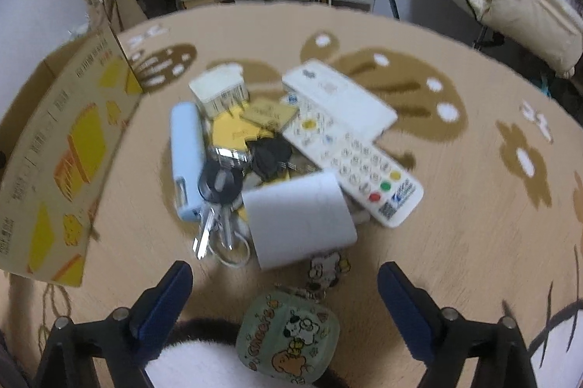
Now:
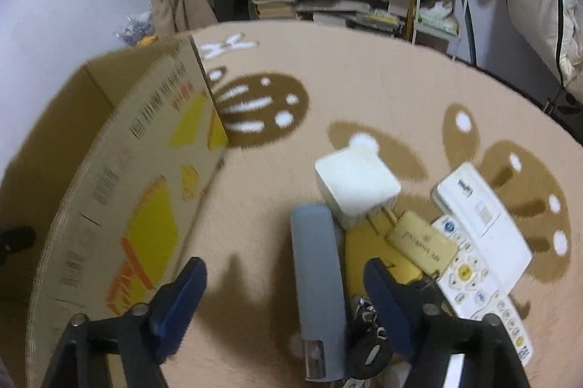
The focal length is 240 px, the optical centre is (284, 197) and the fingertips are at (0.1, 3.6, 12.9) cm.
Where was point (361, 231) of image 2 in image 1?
[222, 117]
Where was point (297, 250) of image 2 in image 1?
[172, 130]
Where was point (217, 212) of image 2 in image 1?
[133, 132]
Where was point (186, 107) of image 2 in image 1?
[107, 64]
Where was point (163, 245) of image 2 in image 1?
[95, 151]
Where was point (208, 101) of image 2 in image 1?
[124, 62]
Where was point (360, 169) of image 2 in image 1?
[218, 77]
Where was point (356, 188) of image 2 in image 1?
[212, 88]
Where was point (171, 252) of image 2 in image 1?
[101, 159]
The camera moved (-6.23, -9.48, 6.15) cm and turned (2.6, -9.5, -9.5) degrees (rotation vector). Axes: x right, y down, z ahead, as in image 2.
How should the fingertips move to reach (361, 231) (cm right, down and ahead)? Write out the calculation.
In image 1: (222, 117)
Lens distortion: too large to triangulate
Depth by eye ≈ 15.8 cm
Right of the camera ≈ 5.3 cm
Down from the camera ≈ 2.4 cm
From the fingertips = (right, down, depth) - fingertips = (5.3, 2.4, 15.8) - (0.1, 3.6, 12.9) = (5.2, -1.2, 2.9) cm
Between the fingers? no
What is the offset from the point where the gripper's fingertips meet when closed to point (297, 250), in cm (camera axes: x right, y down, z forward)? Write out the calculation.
In image 1: (172, 130)
Lens distortion: too large to triangulate
Depth by eye ≈ 13.9 cm
Right of the camera = (x - centre x) * depth / focal length = (297 - 284) * 13.9 / 240 = 0.8 cm
Down from the camera = (y - centre y) * depth / focal length = (250 - 197) * 13.9 / 240 = 3.1 cm
From the fingertips = (right, down, depth) - fingertips = (0.8, 3.1, 13.9) - (0.1, 3.6, 12.9) = (0.7, -0.5, 1.0) cm
Between the fingers? maybe
